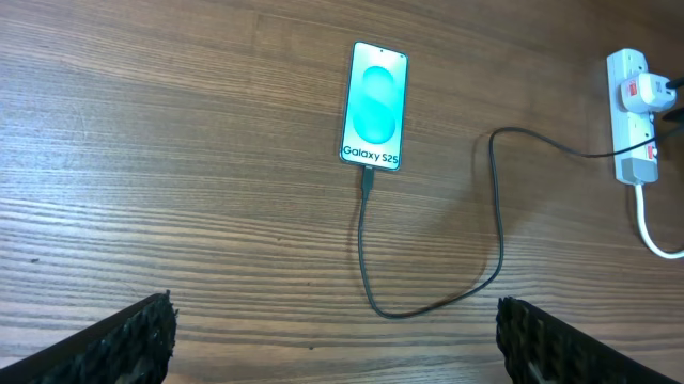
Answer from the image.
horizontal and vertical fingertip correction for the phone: 4 centimetres to the right, 0 centimetres up
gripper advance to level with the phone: 33 centimetres
